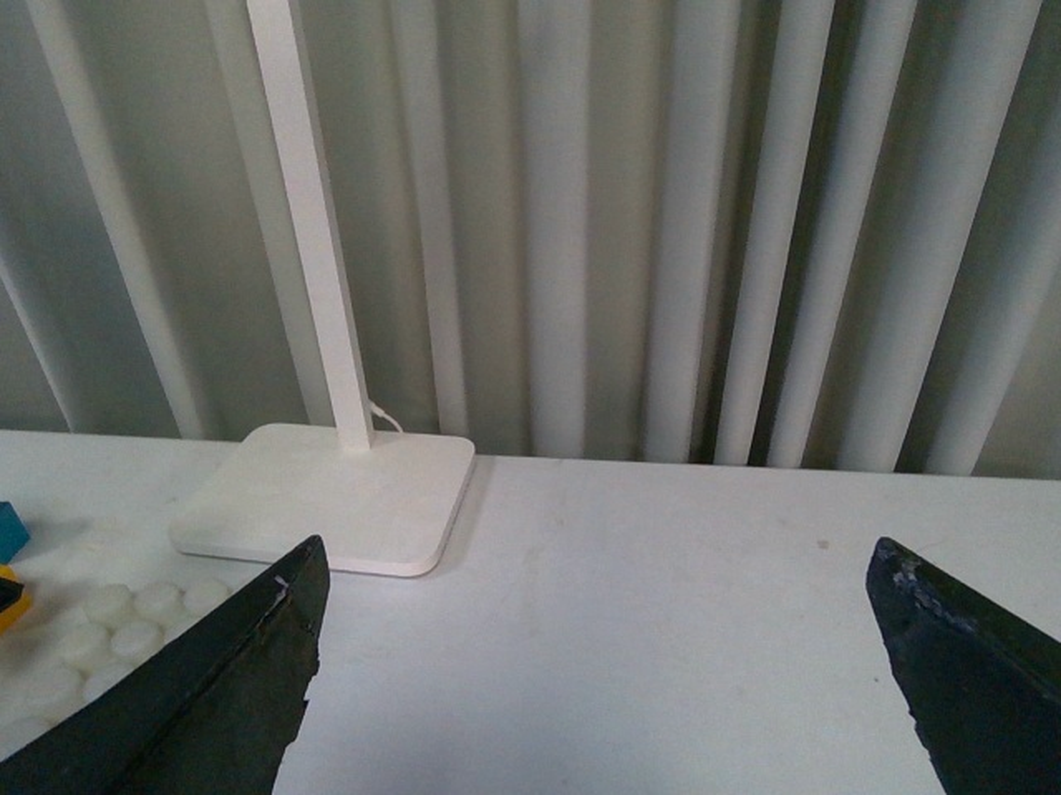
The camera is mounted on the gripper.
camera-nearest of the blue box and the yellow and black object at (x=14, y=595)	The yellow and black object.
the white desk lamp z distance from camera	540 mm.
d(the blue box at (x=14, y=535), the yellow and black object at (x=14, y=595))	103 mm.
